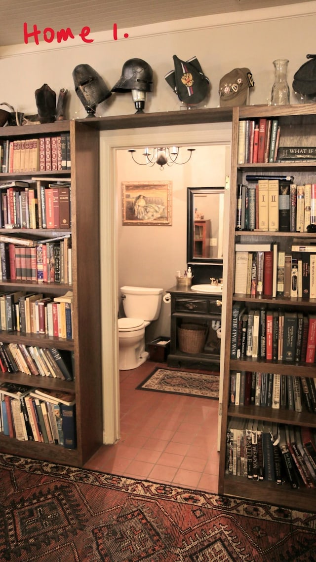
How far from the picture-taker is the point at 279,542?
198 centimetres

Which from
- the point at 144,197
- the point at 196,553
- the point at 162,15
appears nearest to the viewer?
the point at 196,553

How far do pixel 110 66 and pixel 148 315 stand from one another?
270 centimetres

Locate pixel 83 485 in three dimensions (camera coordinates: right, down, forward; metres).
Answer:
(-0.44, 1.22, 2.40)

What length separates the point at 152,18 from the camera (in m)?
2.33

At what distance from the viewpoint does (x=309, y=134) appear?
7.22ft

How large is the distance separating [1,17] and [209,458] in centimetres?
303

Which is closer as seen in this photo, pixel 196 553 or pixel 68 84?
pixel 196 553

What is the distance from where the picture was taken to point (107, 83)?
2527mm

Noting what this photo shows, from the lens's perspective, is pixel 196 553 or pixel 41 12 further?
pixel 41 12

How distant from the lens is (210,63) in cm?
232

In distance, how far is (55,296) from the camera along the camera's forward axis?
2818mm

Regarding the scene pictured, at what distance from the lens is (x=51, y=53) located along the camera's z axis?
8.64 ft

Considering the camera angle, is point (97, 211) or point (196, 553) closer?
point (196, 553)

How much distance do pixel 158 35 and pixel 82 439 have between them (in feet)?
8.26

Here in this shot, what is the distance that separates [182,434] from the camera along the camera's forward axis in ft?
9.89

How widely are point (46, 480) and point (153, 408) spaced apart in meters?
1.16

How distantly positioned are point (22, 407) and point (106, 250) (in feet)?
3.89

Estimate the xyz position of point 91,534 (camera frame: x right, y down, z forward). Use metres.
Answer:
(-0.34, 1.28, 2.03)

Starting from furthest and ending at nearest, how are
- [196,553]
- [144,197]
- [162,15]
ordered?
[144,197] > [162,15] > [196,553]

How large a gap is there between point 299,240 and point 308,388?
83 cm

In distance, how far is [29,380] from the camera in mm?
2656

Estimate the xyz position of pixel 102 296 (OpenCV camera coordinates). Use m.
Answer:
(-0.37, 0.10, 2.72)
